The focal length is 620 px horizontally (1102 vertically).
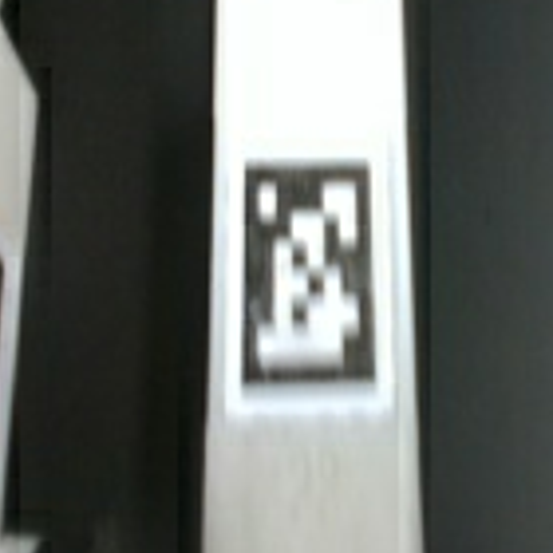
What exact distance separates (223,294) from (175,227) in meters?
0.040

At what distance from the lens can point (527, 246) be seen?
0.123 meters

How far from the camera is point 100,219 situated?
128mm

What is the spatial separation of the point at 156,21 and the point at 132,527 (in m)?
0.059

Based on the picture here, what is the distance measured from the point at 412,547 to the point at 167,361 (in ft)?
0.187

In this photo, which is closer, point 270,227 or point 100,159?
point 270,227

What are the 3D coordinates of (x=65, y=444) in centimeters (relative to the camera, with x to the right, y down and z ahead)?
(-3.9, 1.7, 12.1)

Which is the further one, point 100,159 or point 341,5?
point 100,159

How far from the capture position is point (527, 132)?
127mm

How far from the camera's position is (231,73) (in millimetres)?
96

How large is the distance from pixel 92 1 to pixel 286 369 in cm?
7.5

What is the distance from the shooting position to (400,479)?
0.274 ft

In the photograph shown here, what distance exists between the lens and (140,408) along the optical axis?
0.121 meters

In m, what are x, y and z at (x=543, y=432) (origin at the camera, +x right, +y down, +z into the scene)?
(0.051, 0.017, 0.117)

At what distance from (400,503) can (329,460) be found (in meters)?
0.010

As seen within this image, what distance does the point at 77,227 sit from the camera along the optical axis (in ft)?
0.419

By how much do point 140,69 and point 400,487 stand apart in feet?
0.257

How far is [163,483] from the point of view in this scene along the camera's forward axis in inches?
4.66

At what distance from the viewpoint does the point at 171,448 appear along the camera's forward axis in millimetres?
119

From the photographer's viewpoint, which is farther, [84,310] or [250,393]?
[84,310]

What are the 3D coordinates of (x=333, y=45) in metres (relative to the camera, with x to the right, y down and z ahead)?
(0.009, -0.020, 0.095)
